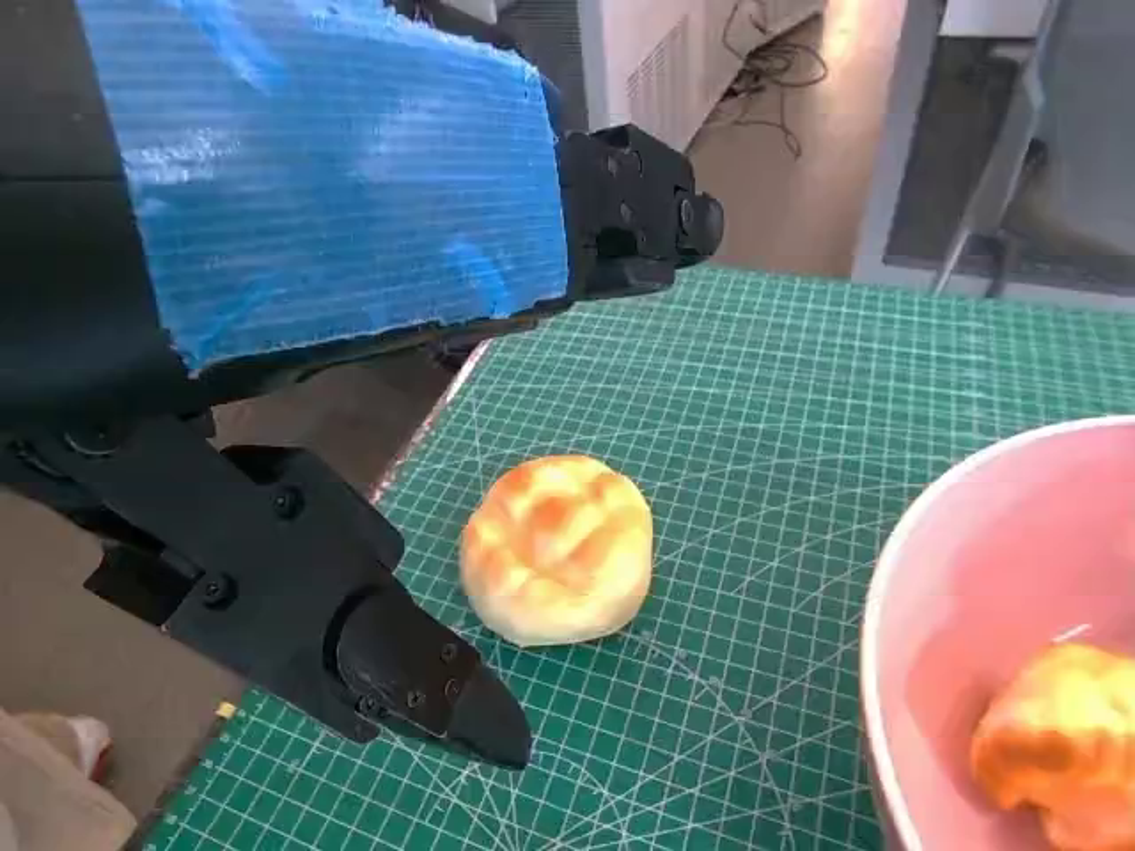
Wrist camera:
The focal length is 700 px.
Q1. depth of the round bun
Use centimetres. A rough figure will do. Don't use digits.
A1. twenty-six centimetres

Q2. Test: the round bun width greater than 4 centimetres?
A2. yep

